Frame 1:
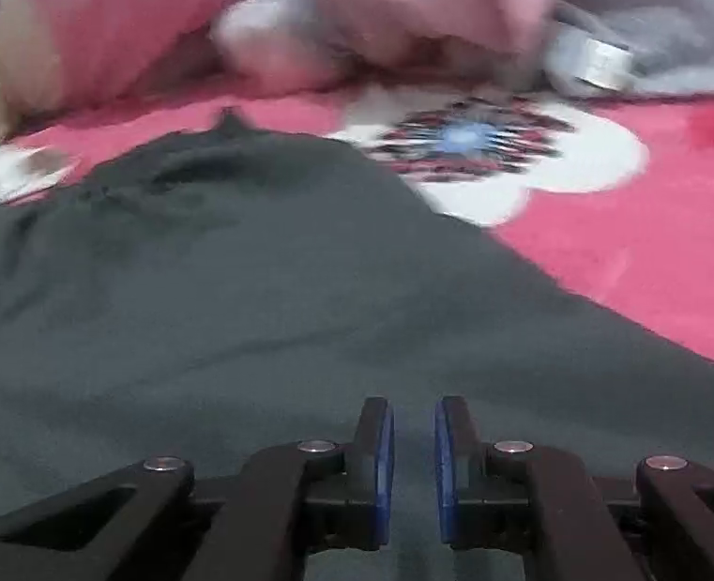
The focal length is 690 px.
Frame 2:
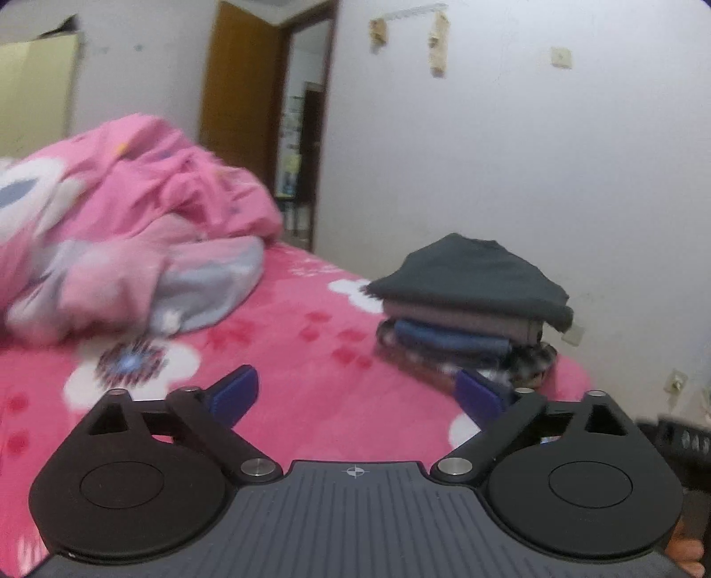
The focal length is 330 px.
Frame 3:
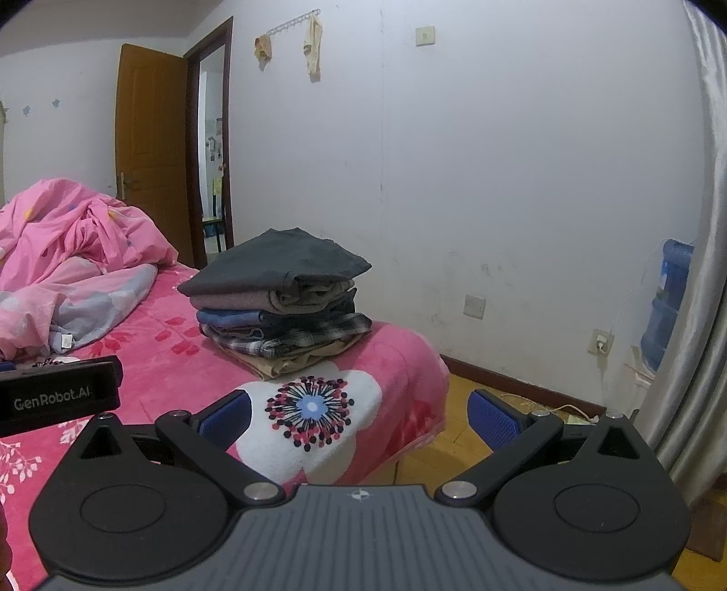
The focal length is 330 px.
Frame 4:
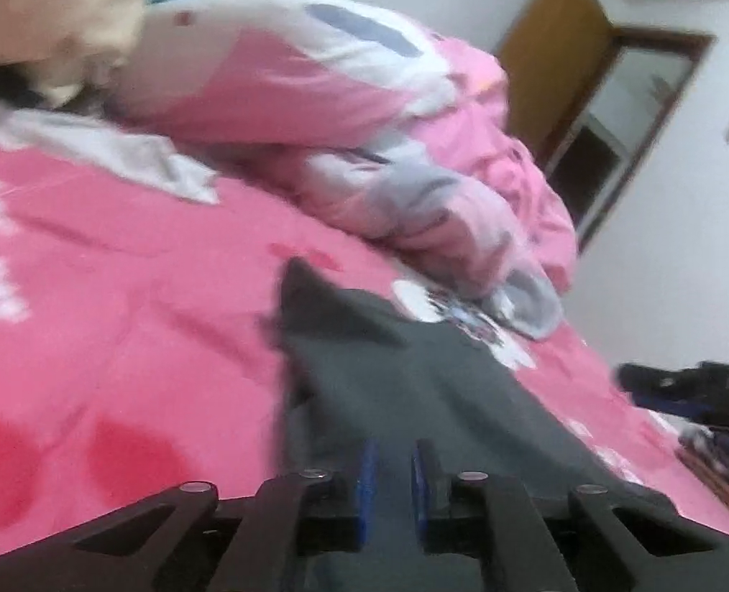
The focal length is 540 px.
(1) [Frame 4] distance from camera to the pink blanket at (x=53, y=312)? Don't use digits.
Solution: two hundred twenty-two millimetres
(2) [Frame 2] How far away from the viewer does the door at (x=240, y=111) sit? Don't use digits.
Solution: two thousand one hundred thirteen millimetres
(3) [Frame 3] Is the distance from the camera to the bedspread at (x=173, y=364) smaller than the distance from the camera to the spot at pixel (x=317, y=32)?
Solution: yes
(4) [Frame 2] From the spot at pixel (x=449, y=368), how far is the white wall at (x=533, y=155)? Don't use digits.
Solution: one thousand sixty-nine millimetres
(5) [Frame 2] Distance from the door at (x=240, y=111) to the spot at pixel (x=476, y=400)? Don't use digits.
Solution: two thousand five hundred ninety-seven millimetres
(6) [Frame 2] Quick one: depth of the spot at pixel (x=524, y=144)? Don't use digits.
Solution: one thousand ninety-nine millimetres
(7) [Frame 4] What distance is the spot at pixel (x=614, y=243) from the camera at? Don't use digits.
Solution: two thousand one hundred ninety millimetres
